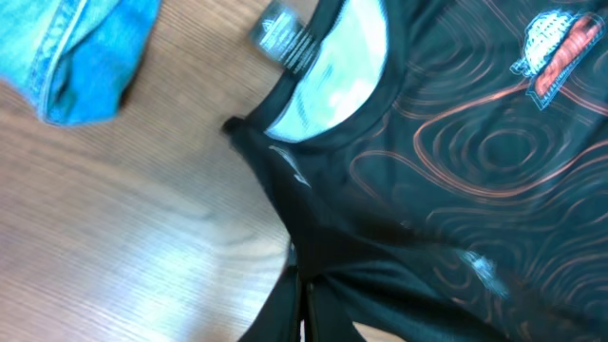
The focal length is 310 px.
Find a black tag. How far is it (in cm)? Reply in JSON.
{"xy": [279, 36], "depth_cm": 22.1}
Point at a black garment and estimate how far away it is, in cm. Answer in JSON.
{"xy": [440, 199], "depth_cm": 26.8}
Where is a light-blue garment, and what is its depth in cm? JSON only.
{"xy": [72, 41], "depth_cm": 18.5}
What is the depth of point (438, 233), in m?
0.274
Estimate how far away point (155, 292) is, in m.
0.256
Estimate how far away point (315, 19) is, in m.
0.226
